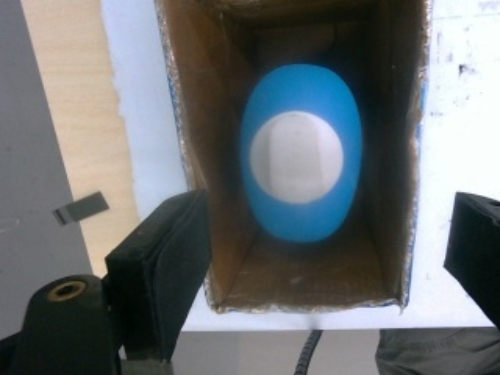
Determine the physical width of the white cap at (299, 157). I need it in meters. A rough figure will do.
0.03

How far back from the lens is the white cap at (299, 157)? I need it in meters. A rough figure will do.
0.11

